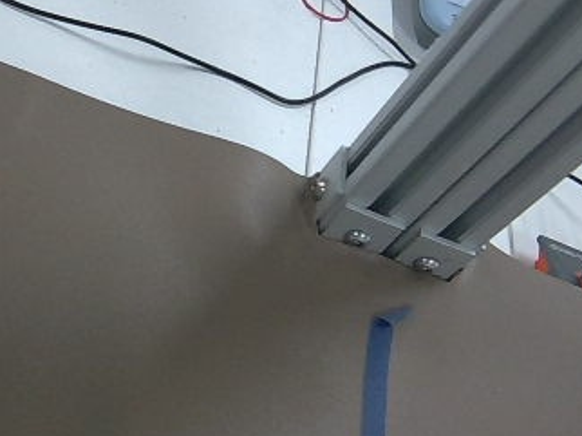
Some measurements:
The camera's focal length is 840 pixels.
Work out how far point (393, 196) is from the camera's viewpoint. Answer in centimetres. I'd say 33.5 cm.
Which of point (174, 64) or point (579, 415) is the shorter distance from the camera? I'd say point (579, 415).
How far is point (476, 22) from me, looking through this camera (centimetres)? That's 28.7 cm.
